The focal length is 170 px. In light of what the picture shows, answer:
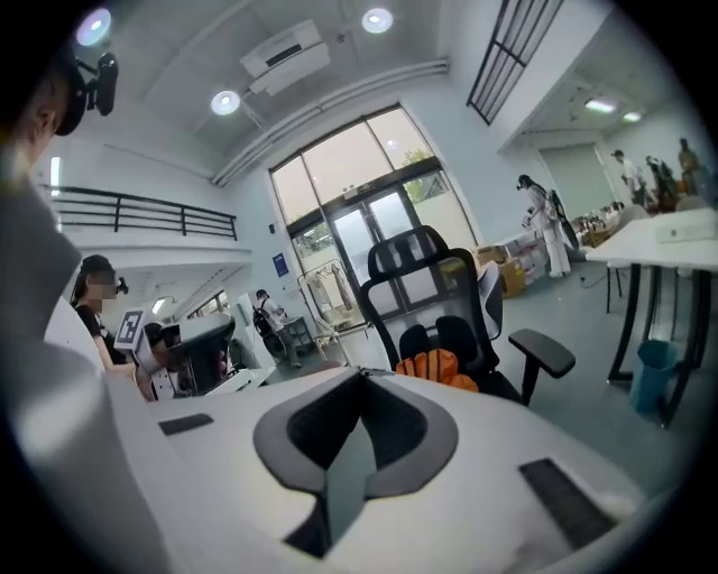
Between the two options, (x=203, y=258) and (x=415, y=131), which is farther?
(x=415, y=131)

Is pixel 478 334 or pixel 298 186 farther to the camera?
pixel 298 186

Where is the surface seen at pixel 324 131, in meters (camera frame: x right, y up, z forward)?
(-0.842, 3.569, 3.132)

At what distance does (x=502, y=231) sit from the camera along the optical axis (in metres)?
2.453

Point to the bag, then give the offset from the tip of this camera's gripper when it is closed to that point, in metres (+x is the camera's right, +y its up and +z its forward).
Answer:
[440,367], offset (0.265, -0.218, 0.381)

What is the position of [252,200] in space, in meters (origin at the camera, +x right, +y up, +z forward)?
(-2.607, 2.030, 3.452)

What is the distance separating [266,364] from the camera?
324.3cm

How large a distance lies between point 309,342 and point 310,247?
2.047 metres

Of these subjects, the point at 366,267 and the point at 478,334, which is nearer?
the point at 478,334

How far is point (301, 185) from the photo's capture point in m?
3.474

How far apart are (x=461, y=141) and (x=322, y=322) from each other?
4.509 metres

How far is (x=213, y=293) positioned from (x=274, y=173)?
3843mm

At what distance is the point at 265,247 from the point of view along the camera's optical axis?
3467 millimetres

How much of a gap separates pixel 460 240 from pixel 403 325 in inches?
118.52

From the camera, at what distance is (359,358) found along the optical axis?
2.270 meters

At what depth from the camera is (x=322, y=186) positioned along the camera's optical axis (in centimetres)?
338.5

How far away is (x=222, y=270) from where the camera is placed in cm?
366.3

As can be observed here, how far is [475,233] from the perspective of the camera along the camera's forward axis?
276.4 centimetres
